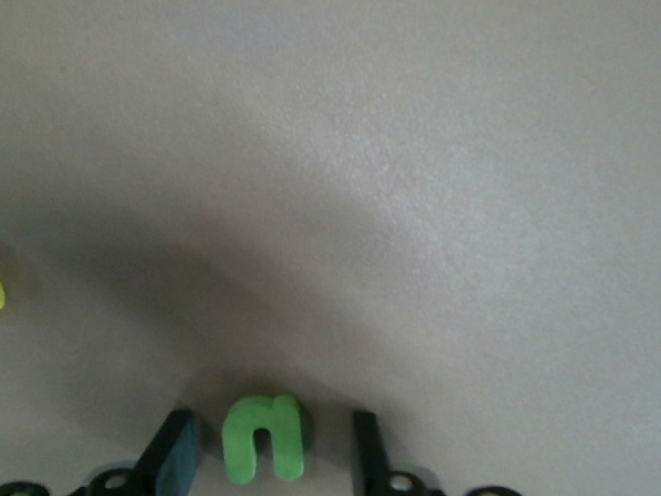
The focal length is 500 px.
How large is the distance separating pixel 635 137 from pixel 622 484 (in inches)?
4.30

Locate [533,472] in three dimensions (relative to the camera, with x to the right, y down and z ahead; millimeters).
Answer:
(64, 71, 160)

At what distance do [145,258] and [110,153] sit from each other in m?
0.03

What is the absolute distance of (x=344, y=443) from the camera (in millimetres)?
155

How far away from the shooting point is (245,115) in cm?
14.6

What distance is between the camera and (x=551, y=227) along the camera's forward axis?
0.15 metres

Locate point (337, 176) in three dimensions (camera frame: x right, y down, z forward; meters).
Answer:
(0.002, -0.021, 0.149)

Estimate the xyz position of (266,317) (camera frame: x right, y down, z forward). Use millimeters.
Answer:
(-20, 21, 151)

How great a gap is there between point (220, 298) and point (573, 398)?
0.11m

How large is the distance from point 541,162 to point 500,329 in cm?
5.2

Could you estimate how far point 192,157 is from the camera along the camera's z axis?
0.479ft

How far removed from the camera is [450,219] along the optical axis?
0.498 feet

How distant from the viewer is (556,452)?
0.16 metres

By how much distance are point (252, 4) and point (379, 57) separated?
40mm

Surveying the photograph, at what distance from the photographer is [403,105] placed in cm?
14.8

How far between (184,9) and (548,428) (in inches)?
6.61

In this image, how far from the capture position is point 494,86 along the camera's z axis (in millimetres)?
149

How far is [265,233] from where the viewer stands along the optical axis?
5.86 inches
